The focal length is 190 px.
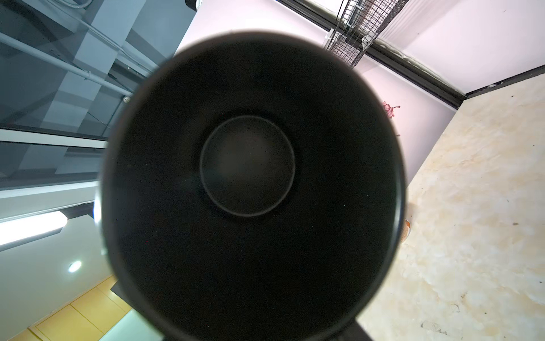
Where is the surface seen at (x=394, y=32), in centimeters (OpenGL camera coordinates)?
(40.3, 37.1, -58.5)

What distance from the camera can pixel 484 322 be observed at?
27.7 centimetres

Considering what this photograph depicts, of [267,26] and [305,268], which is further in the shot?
[267,26]

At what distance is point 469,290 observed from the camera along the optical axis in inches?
12.26

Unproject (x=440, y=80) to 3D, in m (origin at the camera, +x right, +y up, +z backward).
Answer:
(0.569, 0.245, -0.613)

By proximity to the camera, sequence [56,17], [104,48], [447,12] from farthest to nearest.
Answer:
[104,48]
[56,17]
[447,12]

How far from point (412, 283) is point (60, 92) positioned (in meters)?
2.671

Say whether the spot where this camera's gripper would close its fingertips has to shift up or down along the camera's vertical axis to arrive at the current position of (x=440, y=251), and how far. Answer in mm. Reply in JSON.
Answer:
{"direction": "down", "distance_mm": 121}

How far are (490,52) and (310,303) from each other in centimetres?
73.5

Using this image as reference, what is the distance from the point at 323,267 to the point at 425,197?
1.937 feet

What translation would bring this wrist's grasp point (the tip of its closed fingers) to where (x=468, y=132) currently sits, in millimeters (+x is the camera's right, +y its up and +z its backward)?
(530, 122, -398)

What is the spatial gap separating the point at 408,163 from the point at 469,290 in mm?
417

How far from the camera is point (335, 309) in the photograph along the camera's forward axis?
5.8cm

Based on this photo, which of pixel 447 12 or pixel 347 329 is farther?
pixel 447 12

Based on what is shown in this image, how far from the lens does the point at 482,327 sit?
0.276 m

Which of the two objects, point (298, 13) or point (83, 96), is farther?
point (83, 96)

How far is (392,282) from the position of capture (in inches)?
17.77

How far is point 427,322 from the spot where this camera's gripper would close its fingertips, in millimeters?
441

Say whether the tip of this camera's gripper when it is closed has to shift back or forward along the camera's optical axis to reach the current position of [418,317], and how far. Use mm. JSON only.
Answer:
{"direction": "forward", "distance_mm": 264}

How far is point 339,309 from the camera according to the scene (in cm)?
5.8

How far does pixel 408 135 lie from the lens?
0.649m

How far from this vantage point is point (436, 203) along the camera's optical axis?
461mm

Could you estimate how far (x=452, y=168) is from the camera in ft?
1.556

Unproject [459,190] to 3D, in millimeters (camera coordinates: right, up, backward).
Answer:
(436, -61, -426)

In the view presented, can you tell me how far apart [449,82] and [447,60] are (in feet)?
0.284

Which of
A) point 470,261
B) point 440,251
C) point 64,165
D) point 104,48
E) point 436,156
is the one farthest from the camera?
point 64,165
